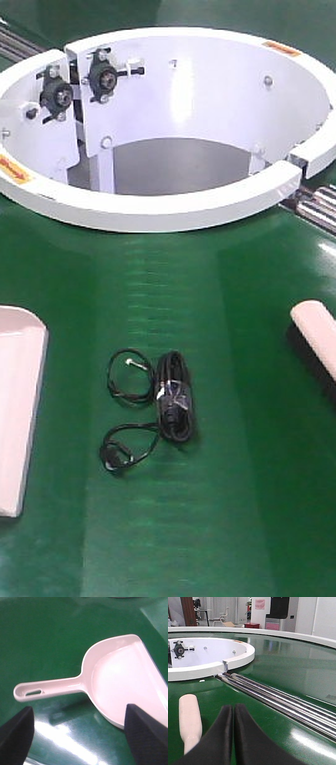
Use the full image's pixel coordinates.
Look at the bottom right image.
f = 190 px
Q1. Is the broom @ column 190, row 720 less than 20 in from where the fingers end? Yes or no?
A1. yes

